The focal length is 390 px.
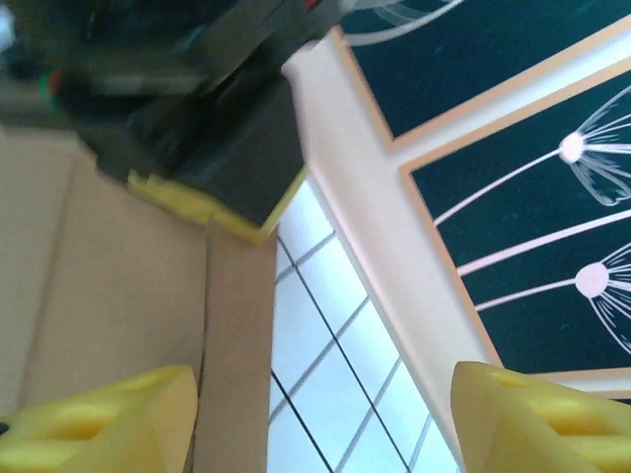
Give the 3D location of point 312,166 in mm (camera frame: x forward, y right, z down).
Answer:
(529, -4, -101)

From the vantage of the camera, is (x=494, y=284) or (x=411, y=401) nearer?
(x=494, y=284)

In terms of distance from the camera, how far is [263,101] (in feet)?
0.41

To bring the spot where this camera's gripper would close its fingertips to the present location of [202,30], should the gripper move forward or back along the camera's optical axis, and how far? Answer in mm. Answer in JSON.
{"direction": "back", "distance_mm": 21}

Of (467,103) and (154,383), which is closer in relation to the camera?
(154,383)

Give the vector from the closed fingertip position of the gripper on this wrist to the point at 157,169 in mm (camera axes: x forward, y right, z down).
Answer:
(13, -45, -54)

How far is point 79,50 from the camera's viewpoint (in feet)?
0.29

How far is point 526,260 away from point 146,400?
1.534 ft

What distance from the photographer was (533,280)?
1.489 ft

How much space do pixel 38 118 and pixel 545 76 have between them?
42.1 cm

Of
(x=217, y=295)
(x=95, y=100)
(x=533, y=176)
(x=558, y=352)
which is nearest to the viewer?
(x=95, y=100)

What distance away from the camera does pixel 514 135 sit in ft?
1.33

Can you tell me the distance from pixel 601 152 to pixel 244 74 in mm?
393

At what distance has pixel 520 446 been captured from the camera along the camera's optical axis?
0.207 feet

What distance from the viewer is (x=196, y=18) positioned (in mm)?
78

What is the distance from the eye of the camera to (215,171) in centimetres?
11.1

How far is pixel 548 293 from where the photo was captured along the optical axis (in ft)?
1.48

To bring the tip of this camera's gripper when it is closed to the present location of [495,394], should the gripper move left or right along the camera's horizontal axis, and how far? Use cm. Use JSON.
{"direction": "right", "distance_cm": 3.2}

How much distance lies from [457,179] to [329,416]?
302 mm

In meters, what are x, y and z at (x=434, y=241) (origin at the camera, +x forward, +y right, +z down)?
(0.497, 0.152, 0.002)

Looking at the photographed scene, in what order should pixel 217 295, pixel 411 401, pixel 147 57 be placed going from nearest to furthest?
1. pixel 147 57
2. pixel 217 295
3. pixel 411 401

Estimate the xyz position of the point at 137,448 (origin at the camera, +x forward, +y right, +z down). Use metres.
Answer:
(0.066, -0.031, 0.036)

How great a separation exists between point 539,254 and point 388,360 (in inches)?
9.01

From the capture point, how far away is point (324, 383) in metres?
0.42

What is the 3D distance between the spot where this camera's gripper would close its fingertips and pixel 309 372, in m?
0.34

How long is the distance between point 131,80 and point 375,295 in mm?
491

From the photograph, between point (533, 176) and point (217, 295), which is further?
point (533, 176)
